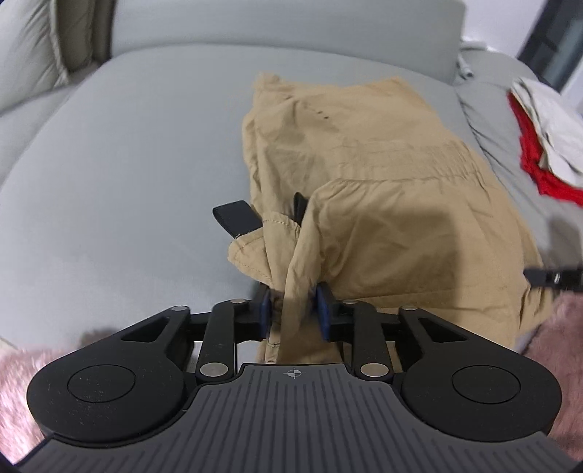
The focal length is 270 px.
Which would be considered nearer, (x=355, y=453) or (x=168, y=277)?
(x=355, y=453)

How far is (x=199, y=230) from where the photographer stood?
24.0cm

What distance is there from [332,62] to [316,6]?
161mm

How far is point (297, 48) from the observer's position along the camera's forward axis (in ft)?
1.66

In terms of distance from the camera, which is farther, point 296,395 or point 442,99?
point 442,99

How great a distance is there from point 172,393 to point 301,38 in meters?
0.66

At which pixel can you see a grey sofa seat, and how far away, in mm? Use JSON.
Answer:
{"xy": [127, 181], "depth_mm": 261}

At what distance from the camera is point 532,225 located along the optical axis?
321 mm

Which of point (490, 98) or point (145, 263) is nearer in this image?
point (145, 263)

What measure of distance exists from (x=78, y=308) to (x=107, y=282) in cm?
4.0

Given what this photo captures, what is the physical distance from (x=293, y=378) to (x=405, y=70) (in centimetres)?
66.7

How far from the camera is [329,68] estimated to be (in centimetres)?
46.3

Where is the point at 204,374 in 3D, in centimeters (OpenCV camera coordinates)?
(-2.3, 3.7, 5.8)

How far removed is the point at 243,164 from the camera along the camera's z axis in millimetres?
292

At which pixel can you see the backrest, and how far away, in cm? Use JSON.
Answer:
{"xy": [291, 26], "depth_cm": 49.8}

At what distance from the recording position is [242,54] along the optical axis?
0.46 m

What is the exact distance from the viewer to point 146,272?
0.21 metres

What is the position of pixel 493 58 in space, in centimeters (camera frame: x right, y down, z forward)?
(54.2, -46.5, 50.7)

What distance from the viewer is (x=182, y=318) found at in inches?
3.33
